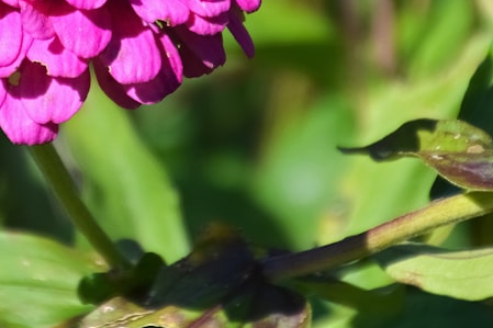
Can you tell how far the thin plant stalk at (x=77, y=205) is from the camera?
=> 0.310 m
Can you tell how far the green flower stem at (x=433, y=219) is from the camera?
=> 0.299 m
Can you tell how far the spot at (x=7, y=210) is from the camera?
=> 0.449 m
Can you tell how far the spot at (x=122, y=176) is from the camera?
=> 0.384 m
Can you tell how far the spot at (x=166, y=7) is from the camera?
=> 0.274 m
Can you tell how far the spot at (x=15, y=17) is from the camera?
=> 0.275 m
